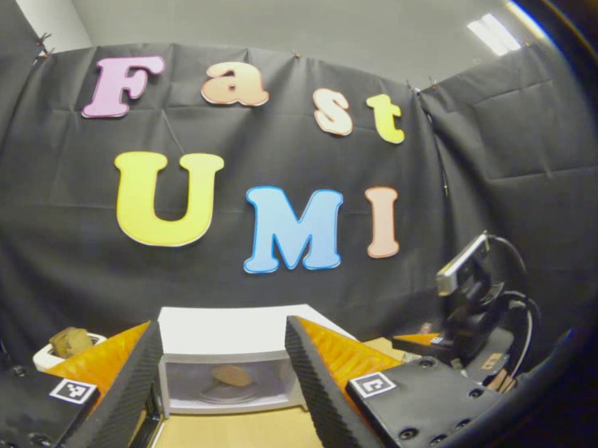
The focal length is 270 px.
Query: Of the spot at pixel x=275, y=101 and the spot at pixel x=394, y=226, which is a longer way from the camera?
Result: The spot at pixel x=394, y=226
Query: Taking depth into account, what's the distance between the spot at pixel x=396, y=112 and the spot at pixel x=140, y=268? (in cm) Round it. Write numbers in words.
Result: One hundred forty-two centimetres
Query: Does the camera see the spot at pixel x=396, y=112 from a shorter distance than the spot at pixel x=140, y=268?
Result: No
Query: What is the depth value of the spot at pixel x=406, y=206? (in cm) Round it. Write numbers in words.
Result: One hundred fourteen centimetres
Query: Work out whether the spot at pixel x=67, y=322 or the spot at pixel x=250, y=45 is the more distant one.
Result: The spot at pixel x=250, y=45
